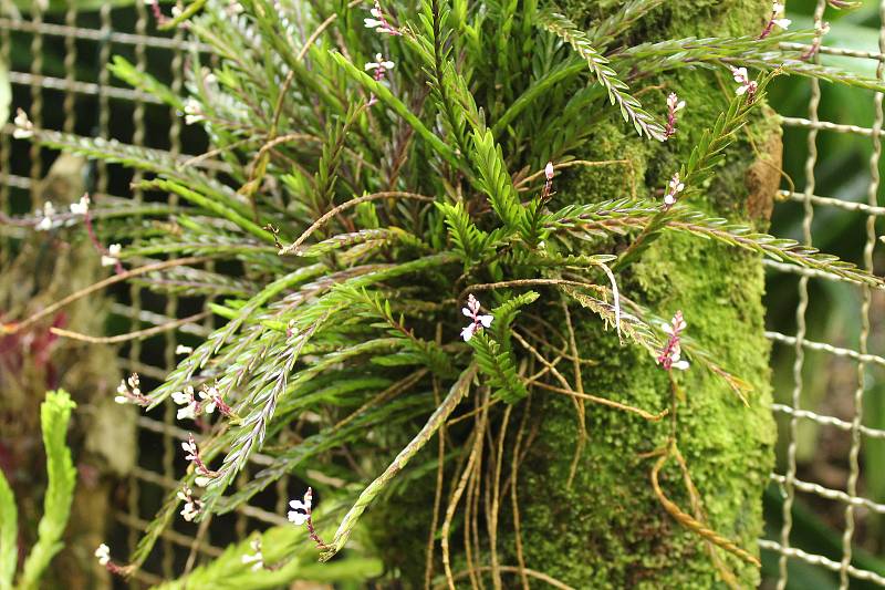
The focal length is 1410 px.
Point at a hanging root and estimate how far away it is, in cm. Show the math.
Position in the image: (693, 520)
Endpoints: (652, 475), (757, 567)
Size in the image = √((757 − 652)² + (567 − 475)²) = 140 px
Physical size ≈ 5.1 cm
Distance = focal length × physical size / size in the image = 1410 × 5.1 / 140 = 51.4 cm
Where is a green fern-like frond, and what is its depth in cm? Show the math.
Position in the image: (54, 489)
Endpoints: (37, 587), (63, 392)
Size in the image = √((63 − 37)² + (587 − 392)²) = 197 px
Physical size ≈ 8.7 cm
Distance = focal length × physical size / size in the image = 1410 × 8.7 / 197 = 62.3 cm
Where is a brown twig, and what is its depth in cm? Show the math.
Position in the image: (129, 334)
Endpoints: (50, 331), (210, 314)
Size in the image = √((210 − 50)² + (331 − 314)²) = 161 px
Physical size ≈ 6.7 cm
Distance = focal length × physical size / size in the image = 1410 × 6.7 / 161 = 58.7 cm
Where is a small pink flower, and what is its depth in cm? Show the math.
Position in the image: (673, 344)
Endpoints: (669, 370), (677, 311)
Size in the image = √((677 − 669)² + (370 − 311)²) = 60 px
Physical size ≈ 2.0 cm
Distance = focal length × physical size / size in the image = 1410 × 2.0 / 60 = 47.0 cm
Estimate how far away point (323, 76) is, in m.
0.534
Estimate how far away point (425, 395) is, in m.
0.553
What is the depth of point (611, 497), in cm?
55.5
